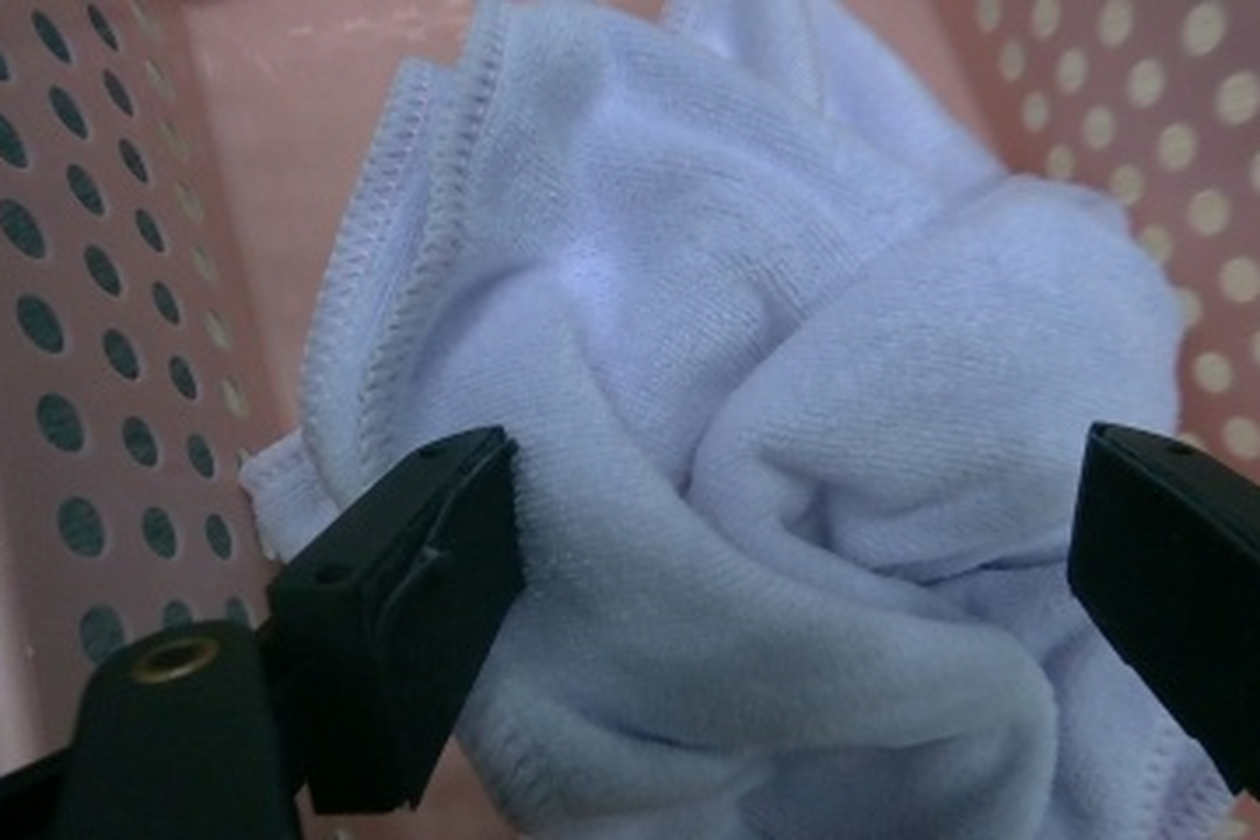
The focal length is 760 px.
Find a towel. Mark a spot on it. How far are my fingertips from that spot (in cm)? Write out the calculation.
Where the fingertips would meet: pixel (786, 470), depth ≈ 11.4 cm
Towel: pixel (803, 351), depth ≈ 14.1 cm
Ahead = object depth - fingertip depth = 14.1 - 11.4 = 2.7 cm
Right of the fingertips ≈ 0.6 cm
Down from the fingertips ≈ -2.0 cm
Distance = √(ahead² + right² + down²) = √(2.7² + 0.6² + (-2.0)²) = 3.4 cm
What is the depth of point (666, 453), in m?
0.152
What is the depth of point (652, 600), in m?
0.114
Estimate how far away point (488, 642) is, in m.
0.093
